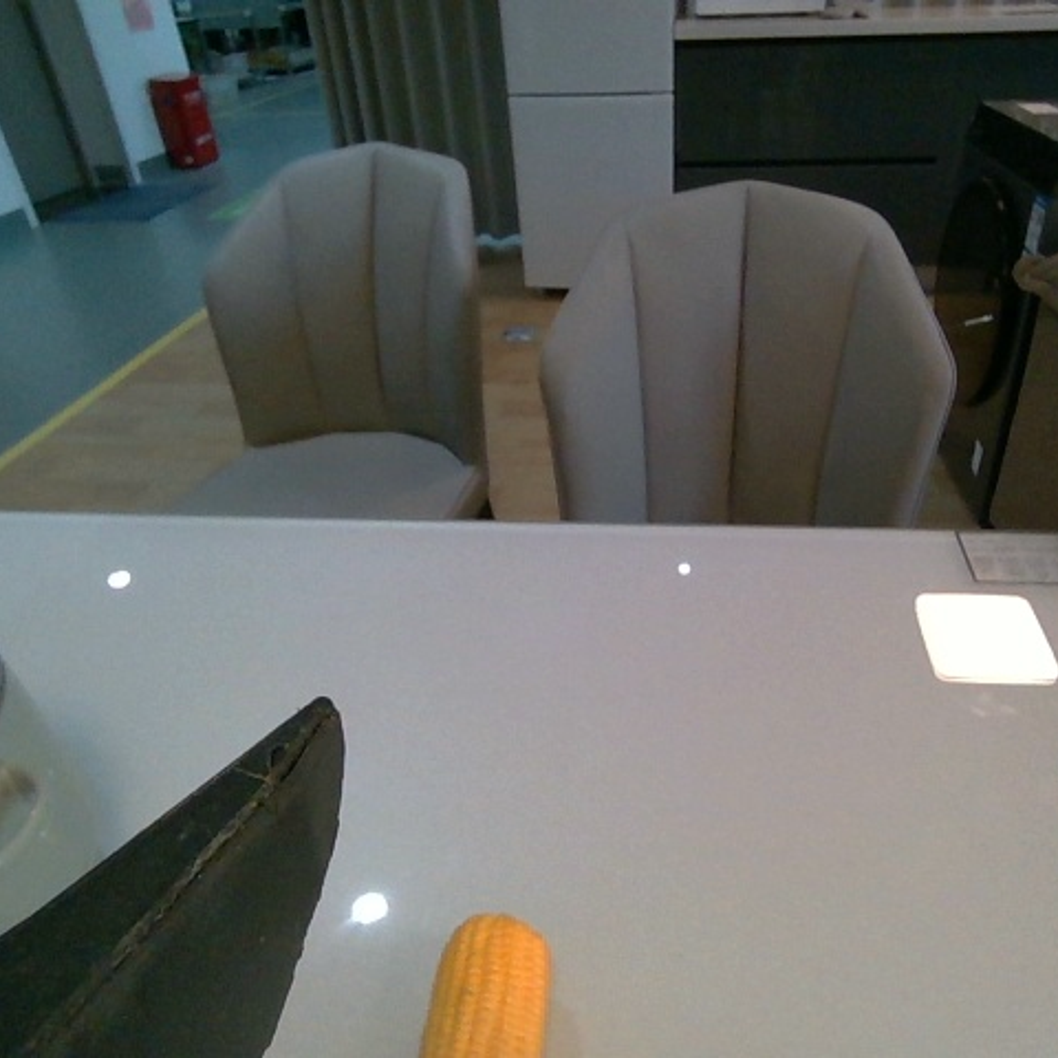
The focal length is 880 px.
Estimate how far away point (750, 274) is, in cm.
100.9
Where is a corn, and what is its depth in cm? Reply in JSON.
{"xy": [490, 988], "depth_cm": 37.2}
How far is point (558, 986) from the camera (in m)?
0.42
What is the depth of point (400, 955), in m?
0.44
